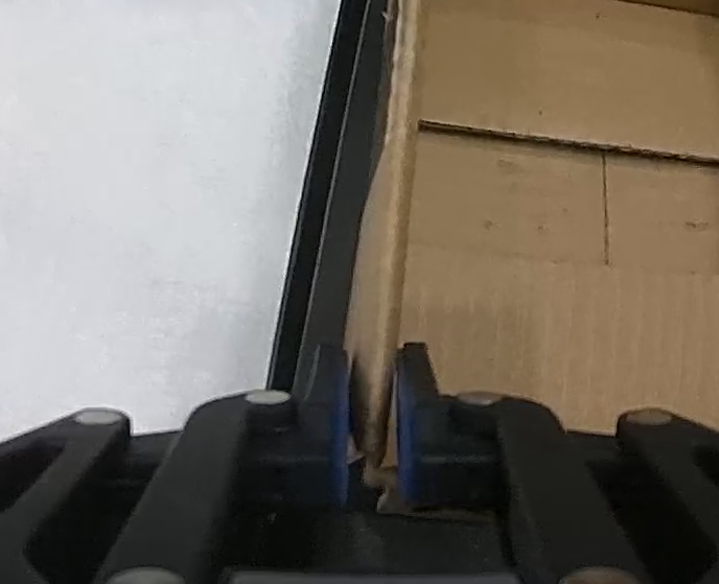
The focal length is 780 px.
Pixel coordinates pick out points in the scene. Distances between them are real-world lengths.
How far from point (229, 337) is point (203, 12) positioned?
0.13 metres

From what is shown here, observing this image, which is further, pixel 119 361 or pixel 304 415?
pixel 119 361

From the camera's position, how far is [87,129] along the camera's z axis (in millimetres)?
266

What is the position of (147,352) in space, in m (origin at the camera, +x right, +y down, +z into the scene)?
(-0.067, 0.020, 0.242)

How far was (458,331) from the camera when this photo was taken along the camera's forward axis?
22.9cm

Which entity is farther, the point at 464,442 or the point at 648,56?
the point at 648,56

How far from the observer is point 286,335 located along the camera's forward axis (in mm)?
223

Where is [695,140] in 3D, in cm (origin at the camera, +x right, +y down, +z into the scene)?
(11.7, -5.0, 24.8)

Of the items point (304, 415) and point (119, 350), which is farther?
point (119, 350)

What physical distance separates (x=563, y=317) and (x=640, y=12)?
0.405 ft

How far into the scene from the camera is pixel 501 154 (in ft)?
0.82

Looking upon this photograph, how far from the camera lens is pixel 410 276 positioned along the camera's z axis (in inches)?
9.29

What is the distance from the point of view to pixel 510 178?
0.814 feet

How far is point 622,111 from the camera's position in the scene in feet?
0.82

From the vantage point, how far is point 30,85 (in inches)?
10.67

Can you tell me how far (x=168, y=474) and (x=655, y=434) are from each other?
0.196ft

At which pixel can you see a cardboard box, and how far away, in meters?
(604, 149), 0.251 meters

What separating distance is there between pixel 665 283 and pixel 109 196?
0.618 ft
